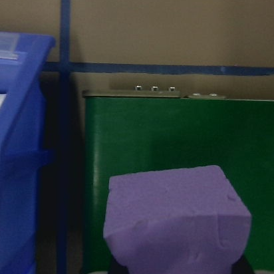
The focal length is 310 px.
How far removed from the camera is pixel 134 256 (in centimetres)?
11.9

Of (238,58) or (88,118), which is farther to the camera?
(238,58)

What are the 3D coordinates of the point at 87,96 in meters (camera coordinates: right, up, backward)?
(-0.040, 0.033, -0.253)

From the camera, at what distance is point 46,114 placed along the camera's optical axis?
32.0 centimetres

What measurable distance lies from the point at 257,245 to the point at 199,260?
16.0cm

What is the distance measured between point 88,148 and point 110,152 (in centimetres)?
1.8

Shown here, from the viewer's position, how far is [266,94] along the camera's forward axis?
32.1 cm

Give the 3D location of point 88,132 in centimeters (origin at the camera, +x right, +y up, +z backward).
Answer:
(-3.9, 0.3, -25.3)

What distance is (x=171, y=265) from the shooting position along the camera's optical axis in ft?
0.389

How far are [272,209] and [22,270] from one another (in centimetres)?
22.2

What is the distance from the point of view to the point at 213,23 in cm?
31.9

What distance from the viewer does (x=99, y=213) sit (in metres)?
0.249

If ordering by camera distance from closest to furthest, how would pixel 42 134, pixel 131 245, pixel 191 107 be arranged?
1. pixel 131 245
2. pixel 191 107
3. pixel 42 134

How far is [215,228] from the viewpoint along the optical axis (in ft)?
0.379

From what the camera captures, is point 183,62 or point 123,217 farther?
point 183,62

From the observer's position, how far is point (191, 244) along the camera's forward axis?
116 mm

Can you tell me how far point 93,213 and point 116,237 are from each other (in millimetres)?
137
